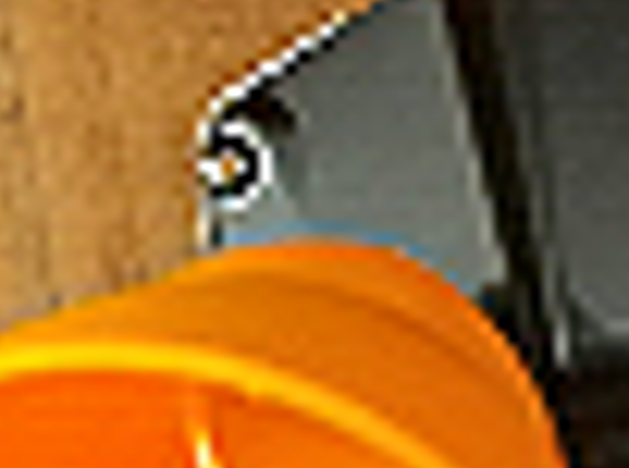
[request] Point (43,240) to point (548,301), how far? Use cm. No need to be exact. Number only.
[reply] 82
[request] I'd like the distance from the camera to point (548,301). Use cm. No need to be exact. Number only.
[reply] 58
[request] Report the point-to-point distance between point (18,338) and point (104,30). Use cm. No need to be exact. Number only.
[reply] 113
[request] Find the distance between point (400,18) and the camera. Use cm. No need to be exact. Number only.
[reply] 63
